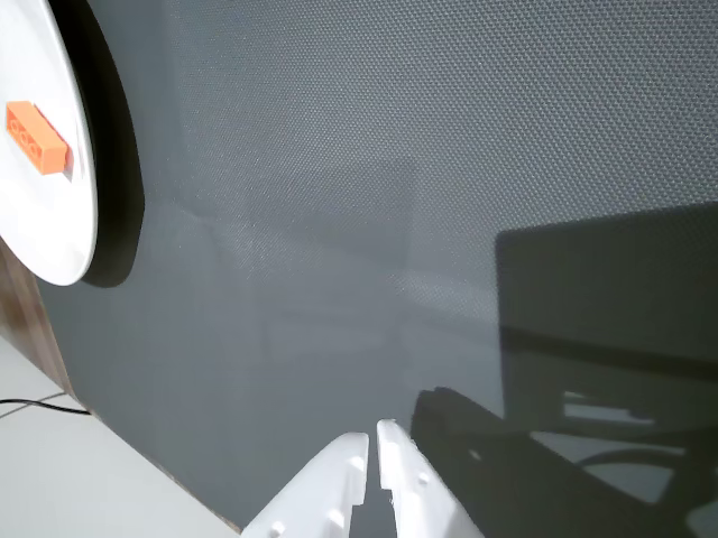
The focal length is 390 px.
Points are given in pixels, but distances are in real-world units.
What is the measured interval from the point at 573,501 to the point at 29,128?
27.3cm

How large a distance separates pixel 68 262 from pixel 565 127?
24.0 centimetres

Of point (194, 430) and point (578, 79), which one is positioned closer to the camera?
point (578, 79)

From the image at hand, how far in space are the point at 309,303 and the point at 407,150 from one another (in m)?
0.067

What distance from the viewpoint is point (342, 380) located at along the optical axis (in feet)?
0.498

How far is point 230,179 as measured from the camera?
0.491 ft

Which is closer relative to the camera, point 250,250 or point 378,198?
point 378,198

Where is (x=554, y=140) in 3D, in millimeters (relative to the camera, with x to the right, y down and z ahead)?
(49, -33, 85)

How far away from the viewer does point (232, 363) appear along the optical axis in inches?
7.69

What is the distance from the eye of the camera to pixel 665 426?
9.0 centimetres

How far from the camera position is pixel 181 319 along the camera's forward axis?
0.695 ft

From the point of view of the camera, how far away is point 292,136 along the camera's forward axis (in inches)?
4.93

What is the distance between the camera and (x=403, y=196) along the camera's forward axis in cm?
11.0

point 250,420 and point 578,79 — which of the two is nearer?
point 578,79

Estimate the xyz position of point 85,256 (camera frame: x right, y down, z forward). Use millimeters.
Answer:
(-120, -19, 194)

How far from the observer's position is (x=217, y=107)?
14.0 cm

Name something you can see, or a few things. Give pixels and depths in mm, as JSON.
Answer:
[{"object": "plate", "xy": [45, 225], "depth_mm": 242}, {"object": "block", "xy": [37, 138], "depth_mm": 192}]

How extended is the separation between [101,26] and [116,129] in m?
0.041
